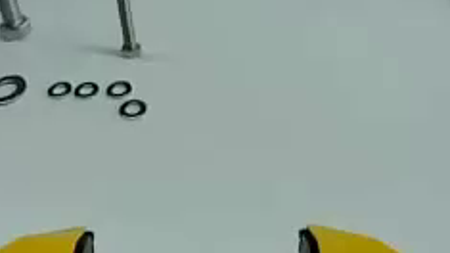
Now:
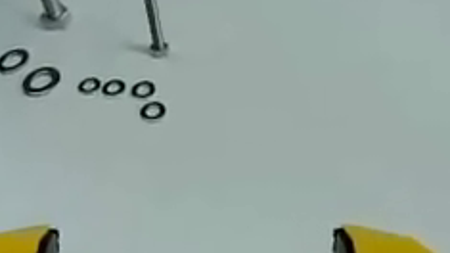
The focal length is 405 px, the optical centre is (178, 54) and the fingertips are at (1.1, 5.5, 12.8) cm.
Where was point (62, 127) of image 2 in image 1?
[32, 134]
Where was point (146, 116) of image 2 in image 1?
[125, 114]
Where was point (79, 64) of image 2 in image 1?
[46, 70]
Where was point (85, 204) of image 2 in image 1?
[68, 207]
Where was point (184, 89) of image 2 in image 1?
[161, 86]
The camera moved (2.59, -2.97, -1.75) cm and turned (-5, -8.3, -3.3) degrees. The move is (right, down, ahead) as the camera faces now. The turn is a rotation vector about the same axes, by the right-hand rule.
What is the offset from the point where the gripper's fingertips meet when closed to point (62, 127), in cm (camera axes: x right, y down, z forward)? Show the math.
Match in image 1: (32, 134)
Lens distortion: noticeable, but triangulation still works here
Corrected for the turn = (32, 134) rotated by (5, 8.3, 3.3) degrees = (94, 89)
Disparity in y = 89 - 127 = -38 px
Pixels from centre = 89 - 54 = 35 px
Depth = (focal length * move down - pixels from centre * move ahead) / disparity = (405 * (-2.97) - 35 * (-1.75)) / (-38) = (-1202.85 - (-61.25)) / (-38) = -1141.6 / (-38) = 30.0 cm
Right of the camera ≈ -9.0 cm
Down from the camera ≈ 5.6 cm
Offset = (right, down, depth) - fingertips = (-9.0, 5.6, 30.0) - (1.1, 5.5, 12.8) = (-10.1, 0.1, 17.2) cm
If I closed now, would that point be between the fingertips? no
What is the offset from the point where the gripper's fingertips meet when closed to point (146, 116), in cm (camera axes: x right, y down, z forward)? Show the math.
Match in image 1: (125, 114)
Lens distortion: small
Corrected for the turn = (125, 114) rotated by (5, 8.3, 3.3) degrees = (182, 76)
Disparity in y = 76 - 116 = -40 px
Pixels from centre = 76 - 54 = 22 px
Depth = (focal length * move down - pixels from centre * move ahead) / disparity = (405 * (-2.97) - 22 * (-1.75)) / (-40) = (-1202.85 - (-38.5)) / (-40) = -1164.35 / (-40) = 29.1 cm
Right of the camera = (x - centre x) * depth / focal length = (146 - 178) * 29.1 / 405 = -2.3 cm
Down from the camera = (y - centre y) * depth / focal length = (116 - 54) * 29.1 / 405 = 4.5 cm
Offset = (right, down, depth) - fingertips = (-2.3, 4.5, 29.1) - (1.1, 5.5, 12.8) = (-3.4, -1.0, 16.3) cm
If I closed now, would that point be between the fingertips? no
